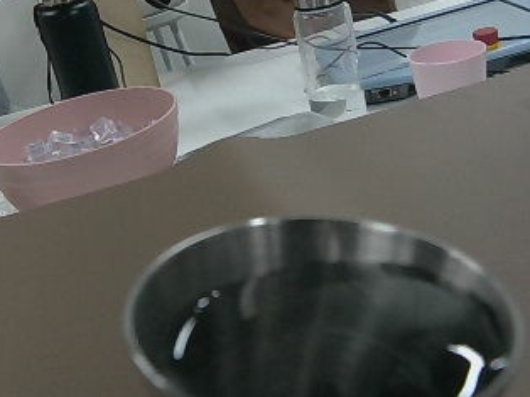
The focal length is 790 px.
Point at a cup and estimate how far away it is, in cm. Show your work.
Location: (456, 63)
Edges: (413, 74), (485, 56)
Size in pixels = √((485 - 413)² + (74 - 56)²) = 74 px
Physical size ≈ 6.9 cm
Depth = focal length · physical size / size in pixels = 790 · 6.9 / 74 = 73.7 cm
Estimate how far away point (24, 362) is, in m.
0.38
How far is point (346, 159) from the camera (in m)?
0.53
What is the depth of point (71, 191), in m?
0.68
